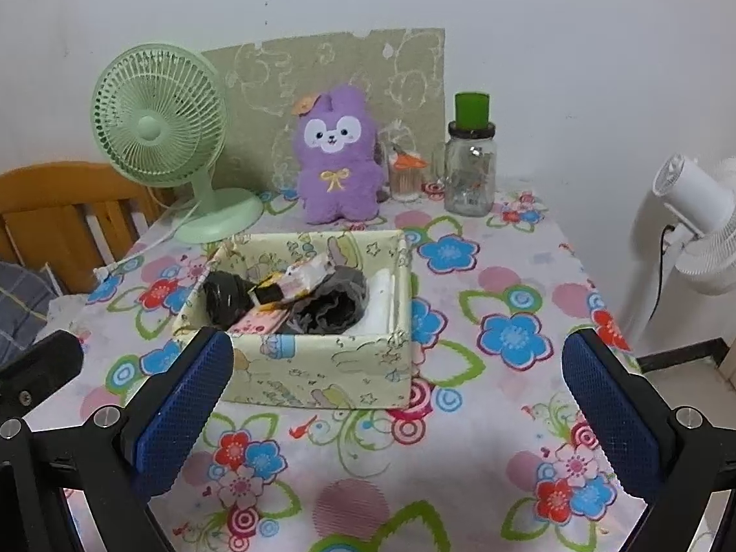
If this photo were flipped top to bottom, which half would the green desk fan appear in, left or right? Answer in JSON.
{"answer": "left"}
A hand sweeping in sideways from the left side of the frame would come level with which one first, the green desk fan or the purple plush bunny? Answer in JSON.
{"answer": "the green desk fan"}
